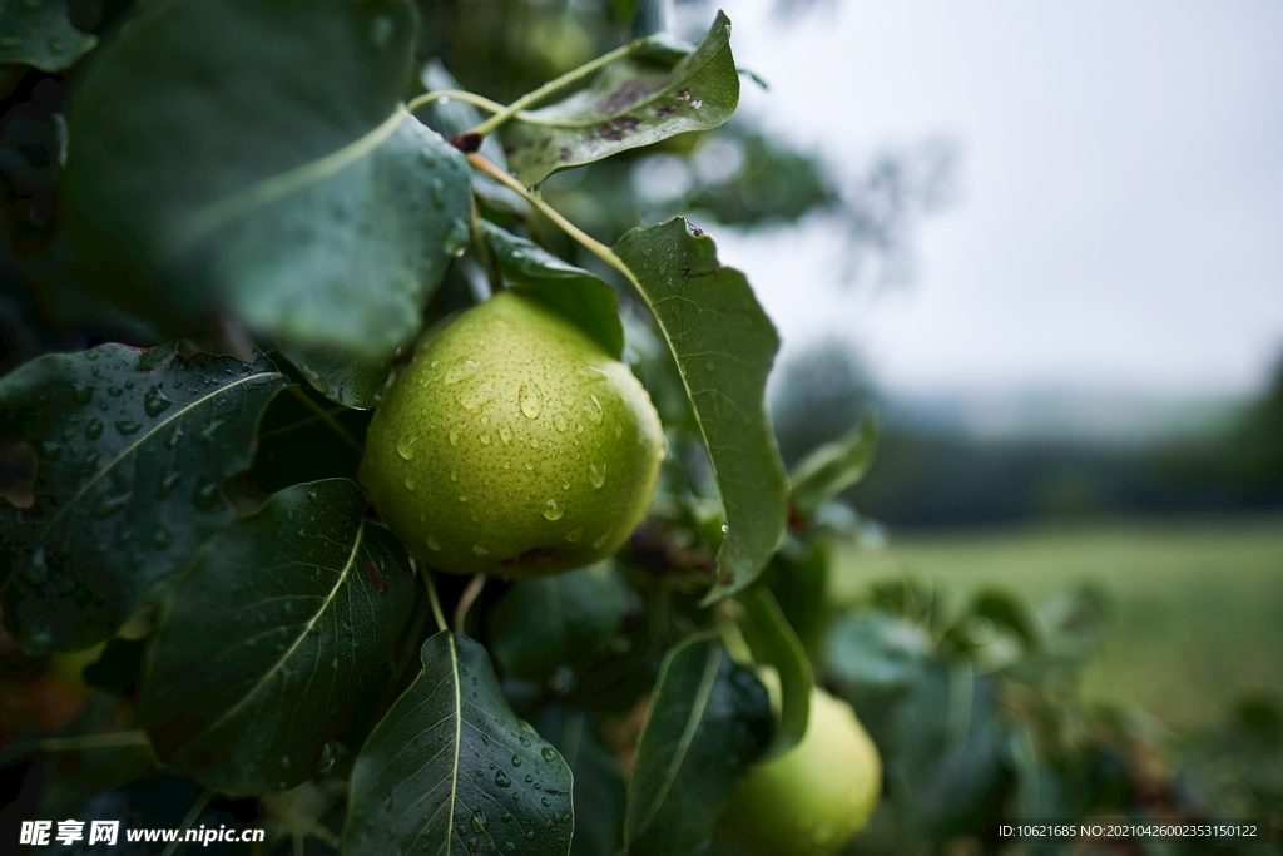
The twig at <556, 218> is how far from the green pear at <513, 445> in mm?

50 mm

Depth of the dark green leaf at <718, 382> from the viewer in mm?

184 mm

Tell me whether the green pear at <513, 445> is closer to the camera than the surface at <39, 167>. True or false?

True

i need the depth for the twig at <556, 218>
Answer in mm.

192 mm

How far are the dark green leaf at <718, 382> and the thin stem at <555, 87> from each other in mm?

78 mm

